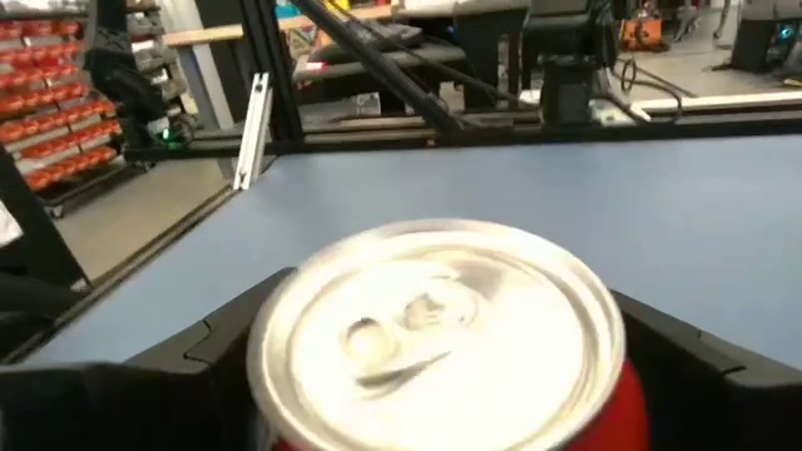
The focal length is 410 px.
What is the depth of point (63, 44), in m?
2.795
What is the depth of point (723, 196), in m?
0.322
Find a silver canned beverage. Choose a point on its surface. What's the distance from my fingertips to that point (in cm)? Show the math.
Where the fingertips would meet: at (444, 297), depth ≈ 10.9 cm
Silver canned beverage: at (435, 345), depth ≈ 7.0 cm
Ahead = object depth - fingertip depth = 7.0 - 10.9 = -3.9 cm
Right of the fingertips ≈ -0.5 cm
Down from the fingertips ≈ 0.2 cm
Straight-line distance = √(ahead² + right² + down²) = √((-3.9)² + (-0.5)² + 0.2²) = 3.9 cm
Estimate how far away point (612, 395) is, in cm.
6.1
